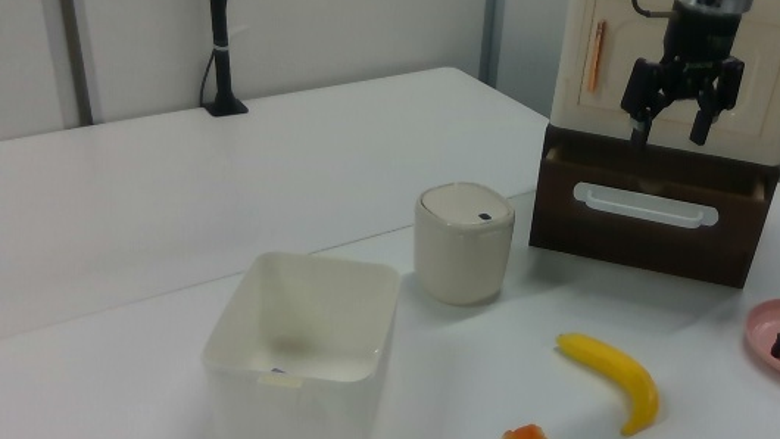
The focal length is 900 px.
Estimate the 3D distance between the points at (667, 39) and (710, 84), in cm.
7.6
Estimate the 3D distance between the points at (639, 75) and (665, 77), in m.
0.031
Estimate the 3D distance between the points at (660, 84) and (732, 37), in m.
0.094
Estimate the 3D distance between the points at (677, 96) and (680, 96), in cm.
1.2
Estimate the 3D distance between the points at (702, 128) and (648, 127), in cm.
9.2
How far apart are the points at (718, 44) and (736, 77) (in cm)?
8.7
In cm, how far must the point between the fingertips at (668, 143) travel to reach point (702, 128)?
4.6
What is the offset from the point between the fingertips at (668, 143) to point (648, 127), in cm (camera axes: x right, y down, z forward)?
-3.4, -1.1, -4.5
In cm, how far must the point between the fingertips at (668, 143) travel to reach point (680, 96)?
6.7
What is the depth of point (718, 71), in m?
1.031
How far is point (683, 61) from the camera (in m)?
0.996
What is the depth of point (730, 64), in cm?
104.2
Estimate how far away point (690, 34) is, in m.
0.969
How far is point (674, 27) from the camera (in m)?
0.983
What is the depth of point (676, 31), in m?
0.981
